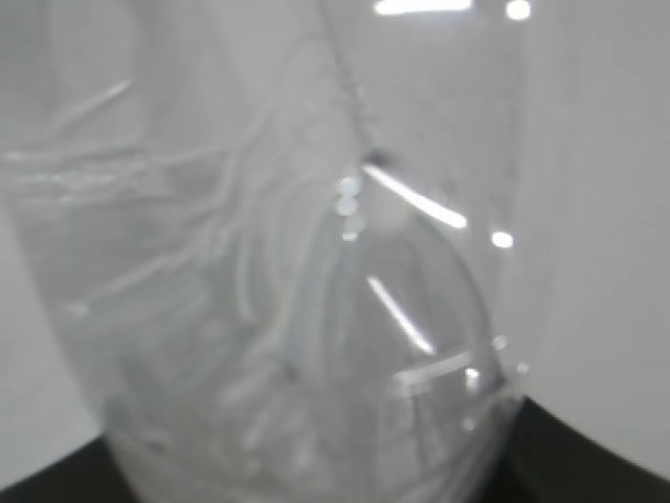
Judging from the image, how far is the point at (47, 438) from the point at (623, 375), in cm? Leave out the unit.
32.9
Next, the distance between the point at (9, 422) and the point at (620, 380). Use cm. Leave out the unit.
33.3
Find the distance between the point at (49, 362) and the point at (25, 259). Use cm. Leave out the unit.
6.5
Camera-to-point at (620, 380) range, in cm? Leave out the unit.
28.0
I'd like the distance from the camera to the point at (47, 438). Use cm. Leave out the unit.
30.5
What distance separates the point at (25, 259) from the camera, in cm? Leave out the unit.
30.0
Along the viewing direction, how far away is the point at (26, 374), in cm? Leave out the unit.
29.9
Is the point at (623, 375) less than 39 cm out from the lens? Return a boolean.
true
